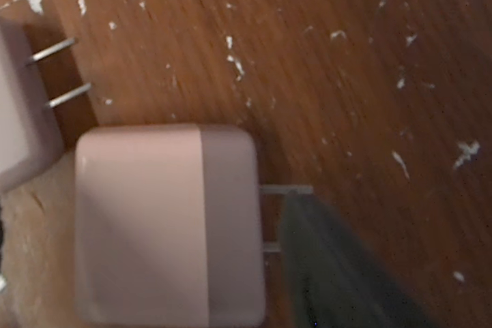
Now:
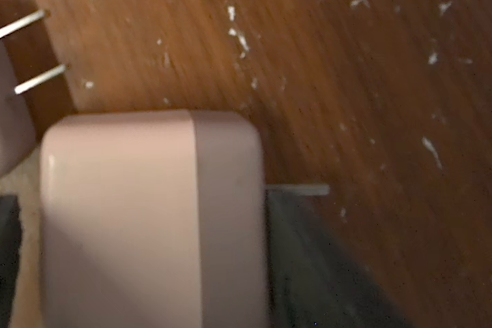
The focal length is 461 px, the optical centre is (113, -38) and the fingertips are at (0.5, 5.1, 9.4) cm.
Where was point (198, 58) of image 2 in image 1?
[201, 80]
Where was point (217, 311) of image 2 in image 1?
[220, 287]
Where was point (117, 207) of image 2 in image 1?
[138, 201]
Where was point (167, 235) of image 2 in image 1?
[180, 224]
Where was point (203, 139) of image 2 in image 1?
[208, 147]
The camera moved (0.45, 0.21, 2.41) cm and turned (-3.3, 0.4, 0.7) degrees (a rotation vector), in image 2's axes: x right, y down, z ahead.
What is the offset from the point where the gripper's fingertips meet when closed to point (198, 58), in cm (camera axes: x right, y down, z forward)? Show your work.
Same point in image 1: (201, 80)
Lens distortion: small
With the camera's turn undone = (201, 80) rotated by (3.3, -0.4, -0.7) degrees = (198, 51)
Shift in y = 51 - 58 = -7 px, too small to triangulate
Estimated depth ≈ 12.3 cm
Right of the camera ≈ 2.3 cm
Down from the camera ≈ 2.4 cm
From the fingertips = (right, down, depth) - fingertips = (2.3, 2.4, 12.3) - (0.5, 5.1, 9.4) = (1.8, -2.7, 2.9) cm
Is that point where the fingertips would close? no
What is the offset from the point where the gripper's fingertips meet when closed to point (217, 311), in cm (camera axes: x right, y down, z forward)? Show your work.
Same point in image 1: (220, 287)
Lens distortion: small
With the camera's turn undone = (220, 287) rotated by (3.3, -0.4, -0.7) degrees = (216, 247)
Shift in y = 247 - 311 = -64 px
Pixels from centre = 247 - (-38) = 285 px
Depth = (focal length × move down - pixels from centre × move ahead) / shift = (461 × 0.21 - 285 × 2.41) / (-64) = (96.81 - 686.85) / (-64) = -590.04 / (-64) = 9.2 cm
Right of the camera ≈ 2.1 cm
Down from the camera ≈ 6.5 cm
From the fingertips = (right, down, depth) - fingertips = (2.1, 6.5, 9.2) - (0.5, 5.1, 9.4) = (1.6, 1.4, -0.2) cm
Is that point where the fingertips would close? maybe
